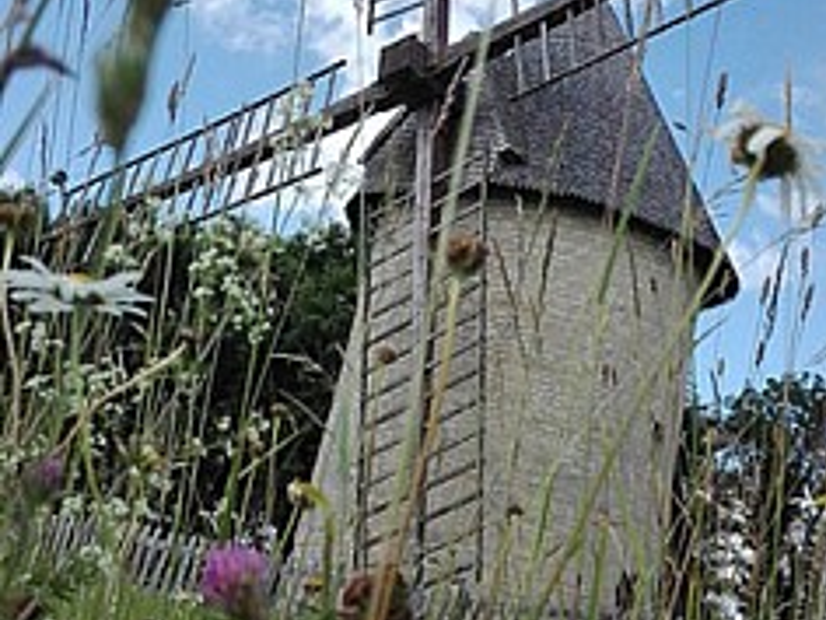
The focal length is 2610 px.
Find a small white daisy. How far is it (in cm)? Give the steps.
Location: (771, 152)
Edges: (733, 117), (817, 187)
Span in pixels = sqrt((817 - 733)^2 + (187 - 117)^2) = 109 px
Real span ≈ 4.0 cm
Distance = focal length * real span / span in pixels = 2610 * 4.0 / 109 = 95.8 cm
